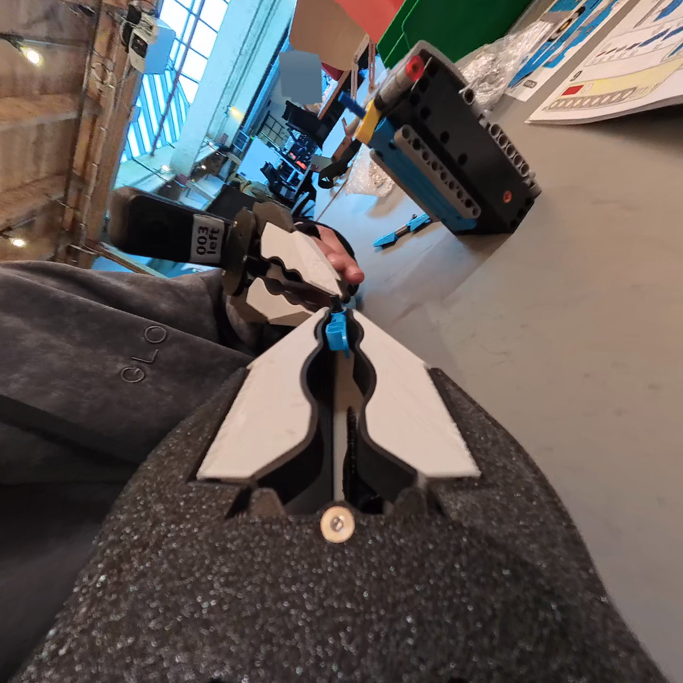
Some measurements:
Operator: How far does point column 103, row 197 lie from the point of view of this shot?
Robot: 450.4 centimeters
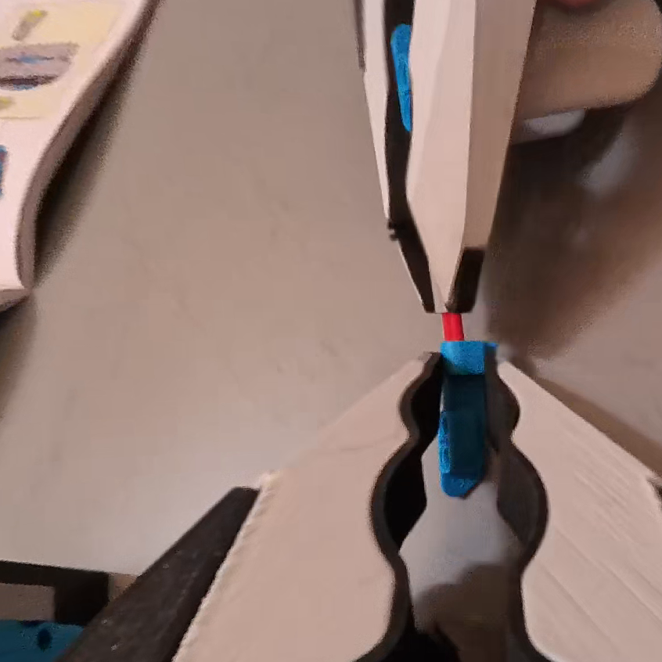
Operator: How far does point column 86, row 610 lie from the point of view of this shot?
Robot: 17.4 centimeters
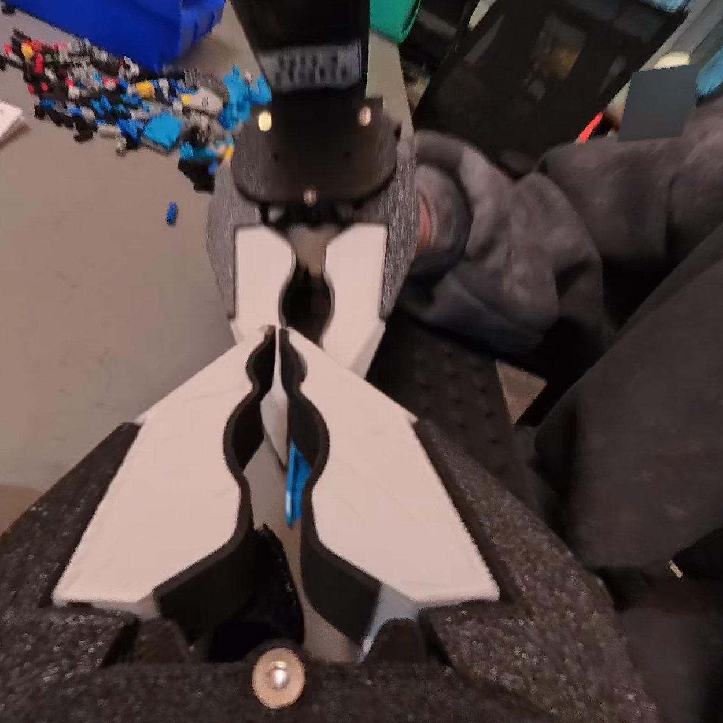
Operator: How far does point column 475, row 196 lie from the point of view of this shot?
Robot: 32.8 centimeters
